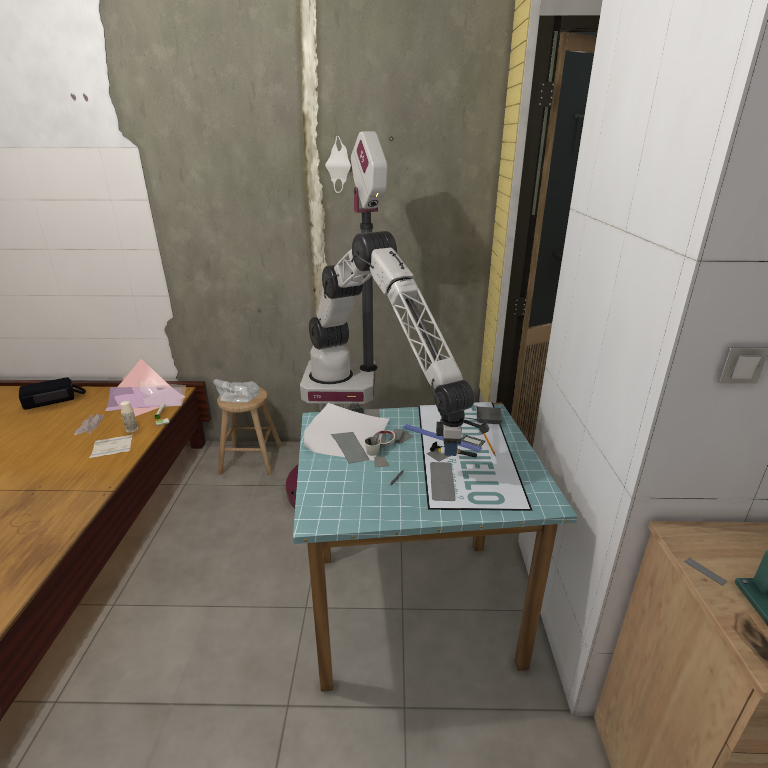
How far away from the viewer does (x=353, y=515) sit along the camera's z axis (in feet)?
4.819

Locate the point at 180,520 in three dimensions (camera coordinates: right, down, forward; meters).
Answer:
(-1.031, 0.692, 2.542)

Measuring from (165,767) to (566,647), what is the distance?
53.07 inches

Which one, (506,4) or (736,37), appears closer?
(736,37)

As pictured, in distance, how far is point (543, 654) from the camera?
6.182ft

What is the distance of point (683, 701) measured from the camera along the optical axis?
3.834ft

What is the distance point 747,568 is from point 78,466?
247.8 cm

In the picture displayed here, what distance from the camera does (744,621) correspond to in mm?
1032

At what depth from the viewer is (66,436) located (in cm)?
248.9

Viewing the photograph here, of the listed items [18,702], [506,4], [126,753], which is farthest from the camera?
[506,4]

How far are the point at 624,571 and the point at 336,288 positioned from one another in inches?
54.89

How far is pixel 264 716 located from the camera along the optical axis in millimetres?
1684

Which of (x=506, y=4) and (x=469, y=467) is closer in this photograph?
(x=469, y=467)

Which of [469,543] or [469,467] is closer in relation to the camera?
[469,467]

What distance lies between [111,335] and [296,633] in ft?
6.500

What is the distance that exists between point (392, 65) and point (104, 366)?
89.46 inches

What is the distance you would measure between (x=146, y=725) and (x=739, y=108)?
2283 mm

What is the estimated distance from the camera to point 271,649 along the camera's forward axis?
190.3 cm

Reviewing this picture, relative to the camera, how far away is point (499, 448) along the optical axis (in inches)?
70.05

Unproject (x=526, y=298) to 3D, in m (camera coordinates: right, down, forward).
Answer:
(0.702, -0.421, 2.473)

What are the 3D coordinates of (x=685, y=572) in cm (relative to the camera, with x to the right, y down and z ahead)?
(69.0, 43.2, 114.9)

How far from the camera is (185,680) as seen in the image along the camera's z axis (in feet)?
5.889

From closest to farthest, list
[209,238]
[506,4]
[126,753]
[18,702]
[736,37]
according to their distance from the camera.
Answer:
[736,37]
[126,753]
[18,702]
[506,4]
[209,238]
